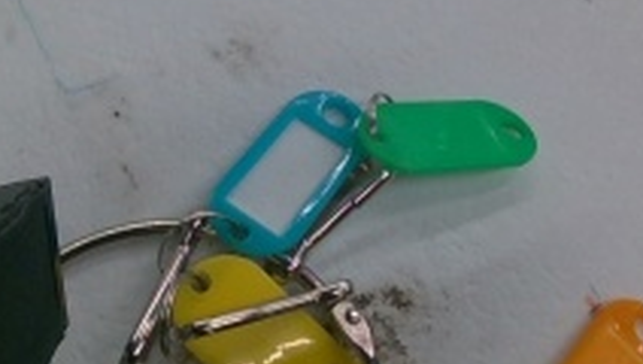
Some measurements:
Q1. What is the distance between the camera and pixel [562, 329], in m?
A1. Approximately 0.155 m.

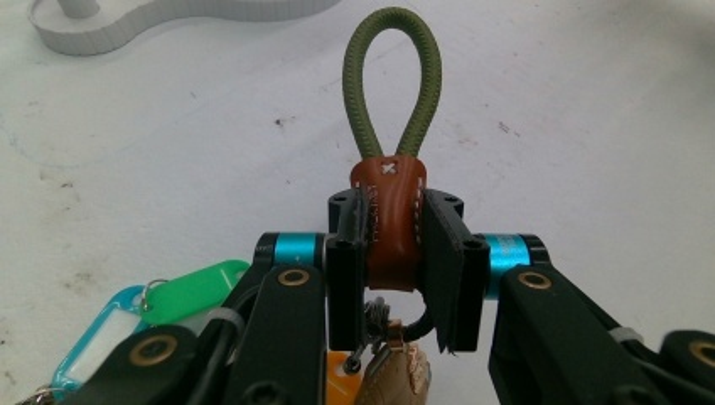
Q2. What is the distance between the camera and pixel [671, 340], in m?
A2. Approximately 0.060 m.

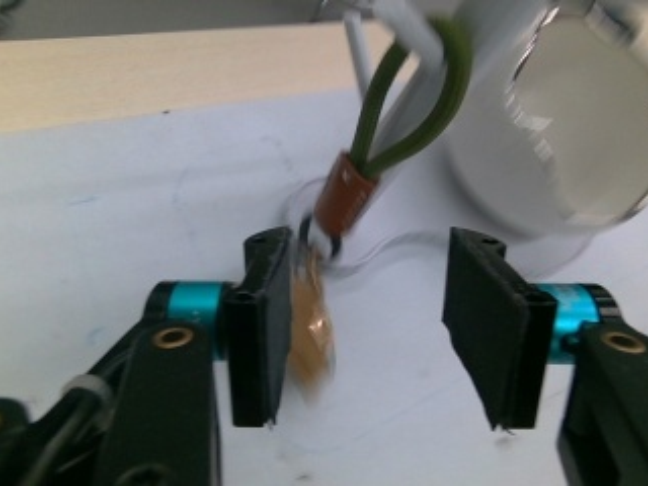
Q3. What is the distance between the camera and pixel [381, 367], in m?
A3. Approximately 0.237 m.

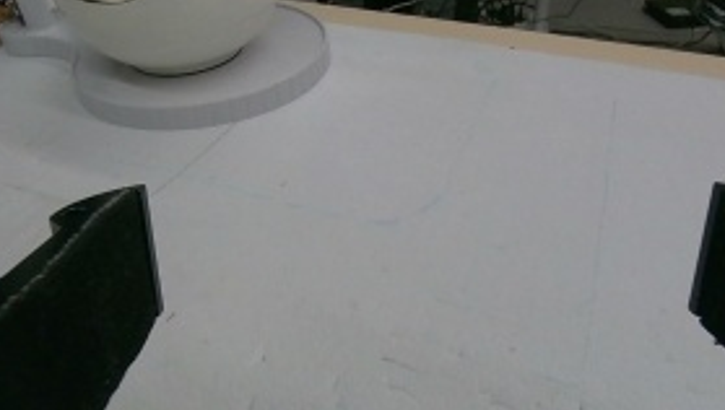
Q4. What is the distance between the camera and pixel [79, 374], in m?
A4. Approximately 0.067 m.

